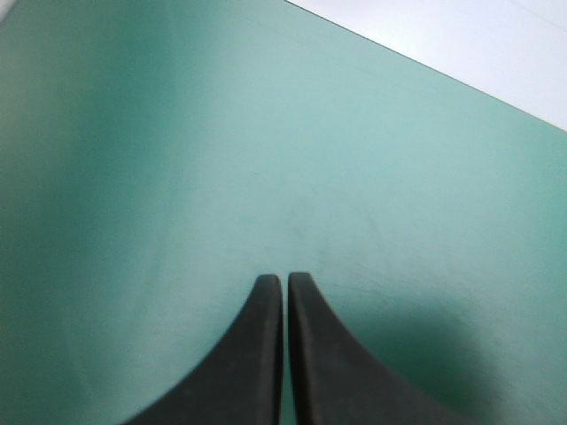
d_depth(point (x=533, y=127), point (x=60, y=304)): 31.2 centimetres
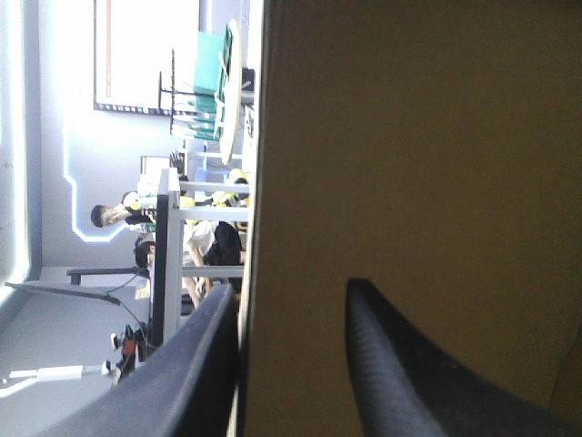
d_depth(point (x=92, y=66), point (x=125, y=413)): 458.9 centimetres
